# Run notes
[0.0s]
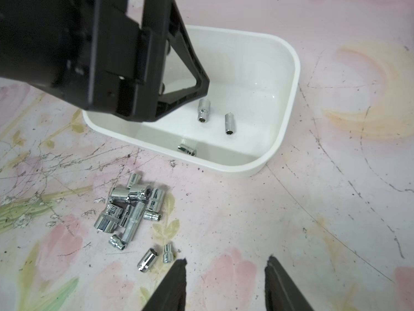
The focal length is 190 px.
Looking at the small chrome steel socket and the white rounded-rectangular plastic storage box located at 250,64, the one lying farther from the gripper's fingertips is the white rounded-rectangular plastic storage box.
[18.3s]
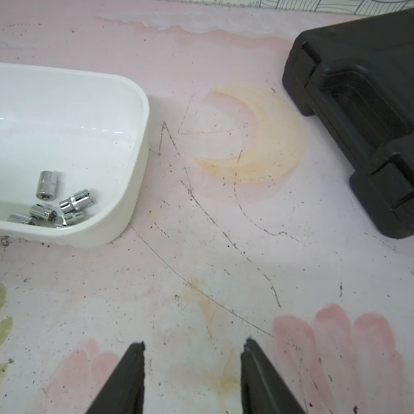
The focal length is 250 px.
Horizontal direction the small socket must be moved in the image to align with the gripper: right.
